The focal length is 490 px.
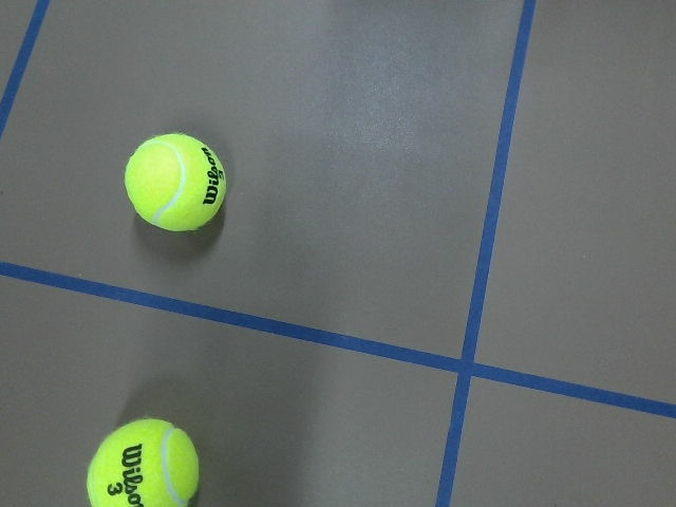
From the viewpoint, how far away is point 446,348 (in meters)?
0.37

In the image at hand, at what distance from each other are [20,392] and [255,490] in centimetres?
18.9

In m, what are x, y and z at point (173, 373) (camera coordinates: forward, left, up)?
(0.364, 0.123, -0.091)

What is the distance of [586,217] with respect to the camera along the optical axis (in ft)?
1.28

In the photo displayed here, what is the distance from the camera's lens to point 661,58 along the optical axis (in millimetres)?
411

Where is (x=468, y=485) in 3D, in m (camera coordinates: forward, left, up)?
(0.357, -0.096, -0.171)

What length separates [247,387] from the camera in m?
0.36

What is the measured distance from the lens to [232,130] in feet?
1.29

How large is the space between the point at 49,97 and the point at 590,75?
448 millimetres

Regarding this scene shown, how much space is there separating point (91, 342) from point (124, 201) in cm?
11.1

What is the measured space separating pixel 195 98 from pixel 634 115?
362mm

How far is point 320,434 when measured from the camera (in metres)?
0.36

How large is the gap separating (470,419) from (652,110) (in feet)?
0.97

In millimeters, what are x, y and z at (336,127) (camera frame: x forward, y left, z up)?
(396, 1, 101)

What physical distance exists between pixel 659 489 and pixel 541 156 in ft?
0.88

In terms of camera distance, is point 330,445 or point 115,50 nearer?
point 330,445

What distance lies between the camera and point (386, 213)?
38.6 centimetres

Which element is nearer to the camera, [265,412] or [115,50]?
[265,412]

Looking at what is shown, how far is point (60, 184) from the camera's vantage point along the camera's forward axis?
0.38 m

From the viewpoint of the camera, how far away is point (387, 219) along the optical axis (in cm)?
38.5
